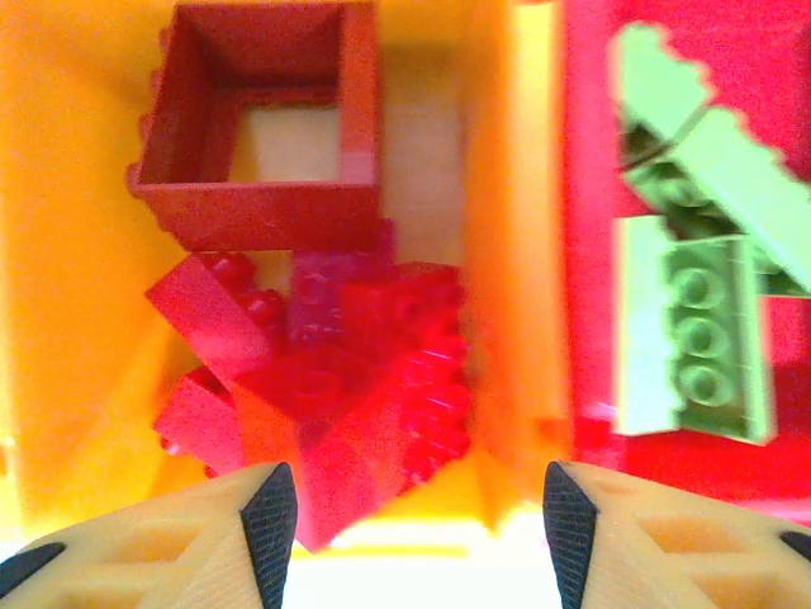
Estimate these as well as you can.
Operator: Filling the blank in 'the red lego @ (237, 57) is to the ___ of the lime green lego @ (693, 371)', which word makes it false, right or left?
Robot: right
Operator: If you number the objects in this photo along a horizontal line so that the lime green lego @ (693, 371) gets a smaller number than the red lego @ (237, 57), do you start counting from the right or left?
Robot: right
